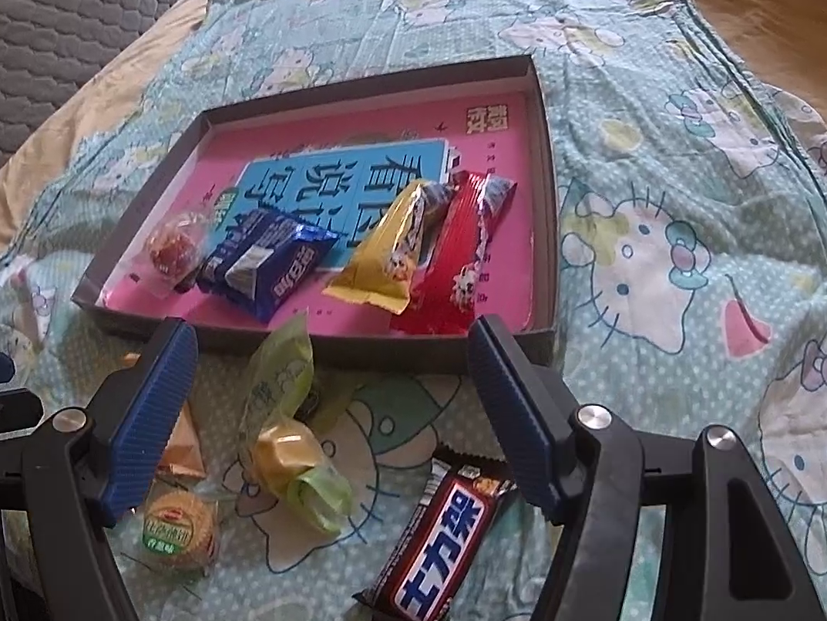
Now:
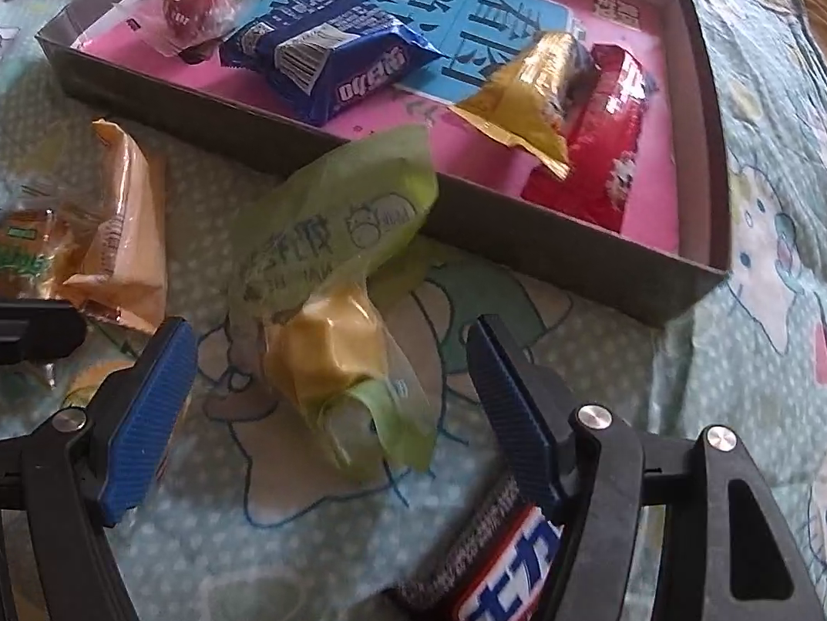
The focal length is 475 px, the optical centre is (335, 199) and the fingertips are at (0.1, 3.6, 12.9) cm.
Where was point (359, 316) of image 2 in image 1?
[296, 433]
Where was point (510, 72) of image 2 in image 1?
[367, 244]
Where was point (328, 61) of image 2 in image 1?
[257, 276]
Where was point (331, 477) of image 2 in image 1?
[316, 535]
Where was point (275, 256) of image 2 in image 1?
[247, 411]
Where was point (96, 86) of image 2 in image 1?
[123, 326]
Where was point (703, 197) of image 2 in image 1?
[544, 271]
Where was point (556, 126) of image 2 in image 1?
[397, 276]
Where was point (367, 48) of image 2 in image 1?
[281, 256]
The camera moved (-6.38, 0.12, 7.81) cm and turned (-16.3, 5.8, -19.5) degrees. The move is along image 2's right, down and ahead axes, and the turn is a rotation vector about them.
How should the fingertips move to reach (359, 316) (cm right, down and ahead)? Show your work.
In image 1: (296, 433)
Lens distortion: too large to triangulate
Estimated depth ~ 11.1 cm
Right of the camera = (x - centre x) * depth / focal length = (359 - 335) * 11.1 / 475 = 0.6 cm
Down from the camera = (y - centre y) * depth / focal length = (316 - 199) * 11.1 / 475 = 2.7 cm
From the fingertips = (right, down, depth) - fingertips = (0.6, 2.7, 11.1) - (0.1, 3.6, 12.9) = (0.5, -0.9, -1.8) cm
Between the fingers? maybe
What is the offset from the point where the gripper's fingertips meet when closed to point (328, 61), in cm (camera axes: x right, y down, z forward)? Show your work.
In image 1: (257, 276)
Lens distortion: small
Corrected for the turn = (257, 276) rotated by (16.3, -5.8, 19.5) degrees = (208, 103)
Disparity in x = 208 - 328 = -120 px
Pixels from centre = 208 - 335 = -127 px
Depth = (focal length * move right - pixels from centre * move ahead) / disparity = (475 * (-6.38) - (-127) * 7.81) / (-120) = (-3030.5 - (-991.87)) / (-120) = -2038.63 / (-120) = 17.0 cm
Right of the camera ~ -0.2 cm
Down from the camera ~ -5.1 cm
From the fingertips = (right, down, depth) - fingertips = (-0.2, -5.1, 17.0) - (0.1, 3.6, 12.9) = (-0.3, -8.7, 4.1) cm
Between the fingers? no
